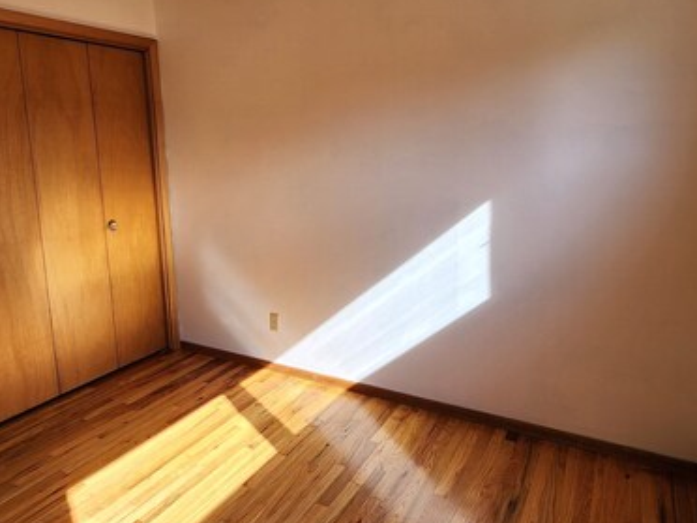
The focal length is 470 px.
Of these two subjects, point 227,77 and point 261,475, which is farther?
point 227,77

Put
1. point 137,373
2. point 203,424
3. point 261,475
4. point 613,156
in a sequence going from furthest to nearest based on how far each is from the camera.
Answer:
point 137,373
point 203,424
point 261,475
point 613,156

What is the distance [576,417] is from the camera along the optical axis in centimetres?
215

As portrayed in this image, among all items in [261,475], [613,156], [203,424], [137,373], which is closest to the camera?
[613,156]

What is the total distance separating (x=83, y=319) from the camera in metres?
2.87

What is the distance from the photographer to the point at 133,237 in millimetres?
3069

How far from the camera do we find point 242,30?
2614 mm

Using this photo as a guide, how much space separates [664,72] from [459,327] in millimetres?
1393

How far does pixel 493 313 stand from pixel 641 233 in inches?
28.5

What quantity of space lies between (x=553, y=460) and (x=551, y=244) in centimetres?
94

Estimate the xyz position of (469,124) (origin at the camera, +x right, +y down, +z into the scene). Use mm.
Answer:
(561, -634, 2072)

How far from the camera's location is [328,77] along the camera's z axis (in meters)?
2.39

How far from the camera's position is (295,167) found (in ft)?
8.65

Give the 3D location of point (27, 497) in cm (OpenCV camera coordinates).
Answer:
(-129, 93, 210)

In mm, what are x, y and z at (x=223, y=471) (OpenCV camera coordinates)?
(-525, 888, 2182)

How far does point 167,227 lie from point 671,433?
9.78 feet

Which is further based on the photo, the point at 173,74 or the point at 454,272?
the point at 173,74

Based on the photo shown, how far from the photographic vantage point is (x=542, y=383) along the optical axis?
2.19 meters

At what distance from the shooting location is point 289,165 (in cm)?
265

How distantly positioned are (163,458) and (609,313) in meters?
2.07

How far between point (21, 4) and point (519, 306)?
2.82m

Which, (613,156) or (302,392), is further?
(302,392)

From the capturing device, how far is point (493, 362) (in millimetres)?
2293
